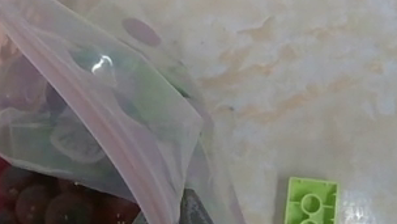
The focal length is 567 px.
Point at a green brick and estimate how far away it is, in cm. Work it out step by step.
Pixel: (310, 215)
Edge pixels: (284, 214), (335, 218)
Apparent span = sqrt((335 - 284)^2 + (218 - 214)^2) = 51 px
True span: about 3.2 cm
Depth = focal length * true span / apparent span = 567 * 3.2 / 51 = 35.6 cm
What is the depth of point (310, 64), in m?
0.40
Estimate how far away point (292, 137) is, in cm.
38.7
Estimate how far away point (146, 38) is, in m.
0.41
